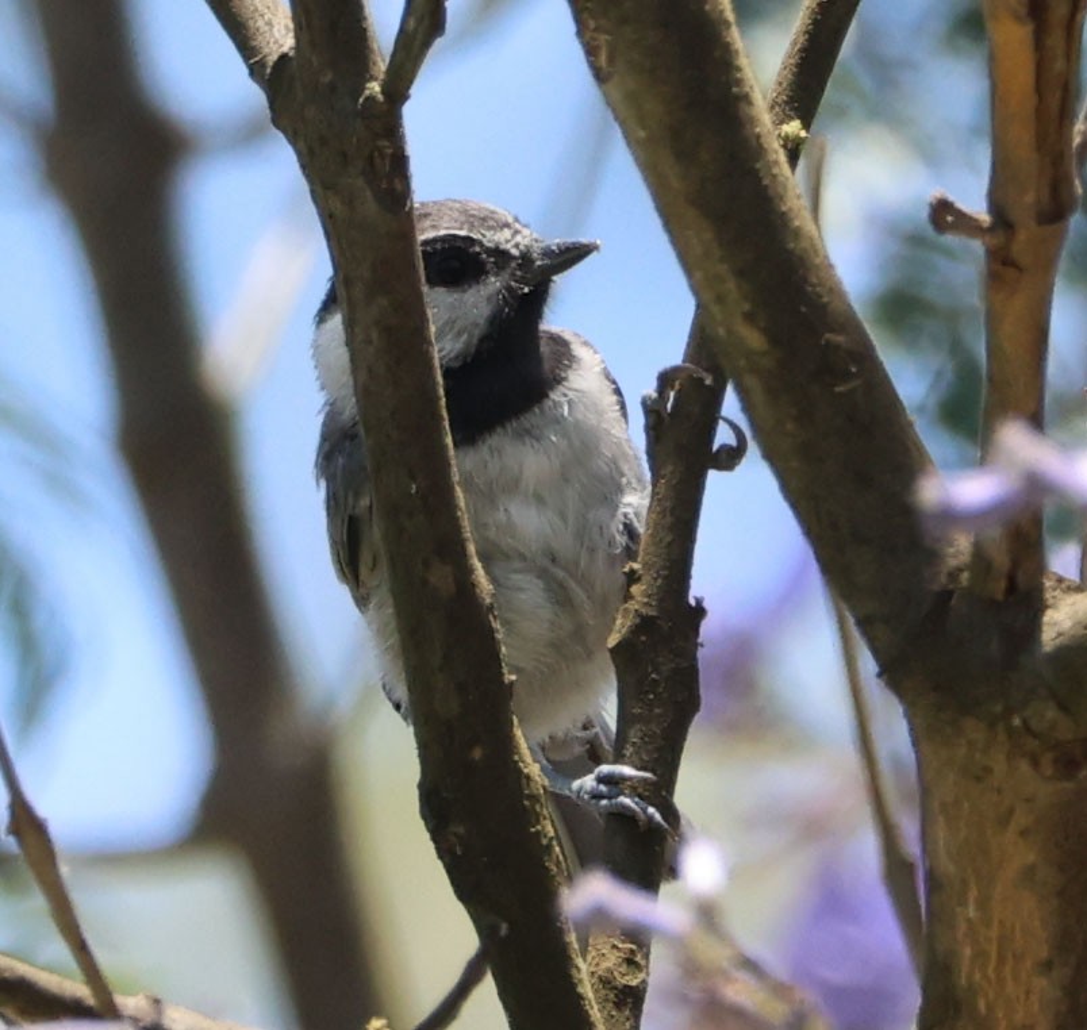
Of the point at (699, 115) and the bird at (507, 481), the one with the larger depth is the bird at (507, 481).
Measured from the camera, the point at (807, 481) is 0.27 m away.
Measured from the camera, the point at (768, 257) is 0.26 m away.
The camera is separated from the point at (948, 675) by 0.27 m.
